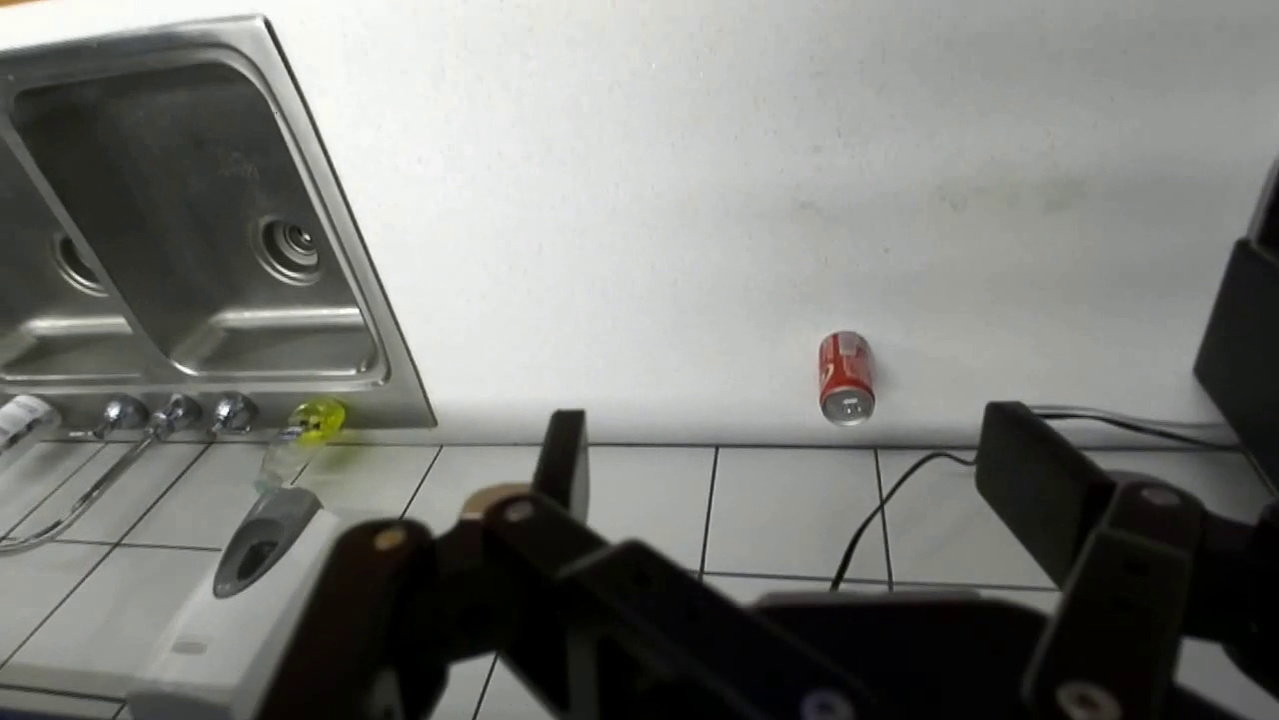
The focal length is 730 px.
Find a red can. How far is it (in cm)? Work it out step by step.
Pixel: (846, 376)
Endpoints: (847, 331), (847, 425)
Apparent size = 425 − 331 = 94 px
True size ≈ 10.6 cm
Distance from the camera = focal length × true size ÷ apparent size = 730 × 10.6 ÷ 94 = 82.3 cm
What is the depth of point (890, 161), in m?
0.702
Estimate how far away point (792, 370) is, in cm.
86.1
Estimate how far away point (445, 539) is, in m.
0.117
